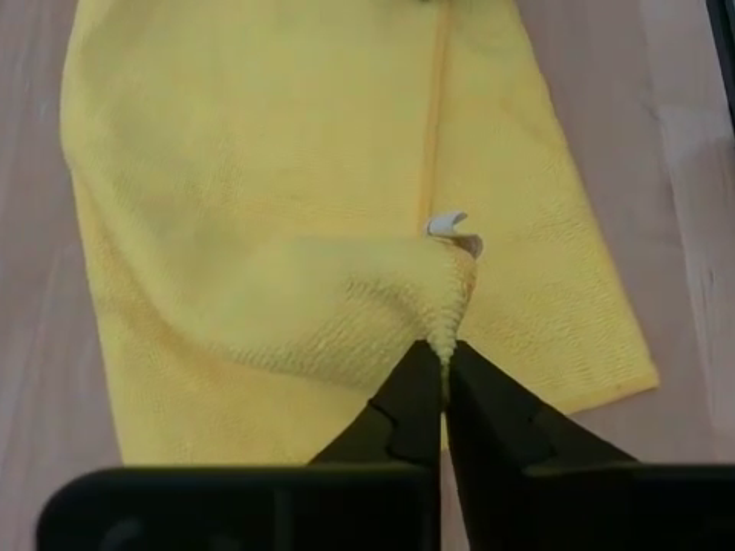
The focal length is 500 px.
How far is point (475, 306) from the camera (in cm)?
21.3
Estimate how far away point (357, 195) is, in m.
0.218
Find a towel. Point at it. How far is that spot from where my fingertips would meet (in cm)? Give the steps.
Where the fingertips would meet: pixel (442, 367), depth ~ 11.0 cm
Towel: pixel (302, 199), depth ~ 21.3 cm
Forward = object depth - fingertip depth = 21.3 - 11.0 = 10.3 cm
Right of the fingertips ~ -5.0 cm
Down from the fingertips ~ -5.4 cm
Total distance = sqrt(forward**2 + right**2 + down**2) = sqrt(10.3**2 + (-5.0)**2 + (-5.4)**2) = 12.7 cm
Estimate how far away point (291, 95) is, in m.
0.228
